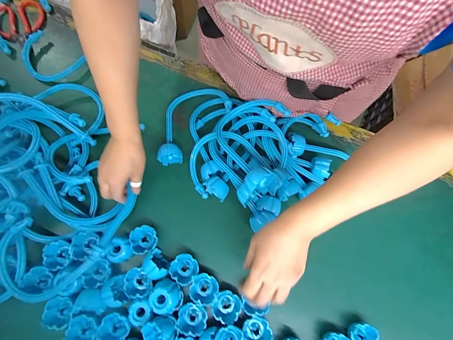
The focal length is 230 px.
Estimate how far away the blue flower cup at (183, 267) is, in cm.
41.6
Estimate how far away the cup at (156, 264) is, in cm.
40.1
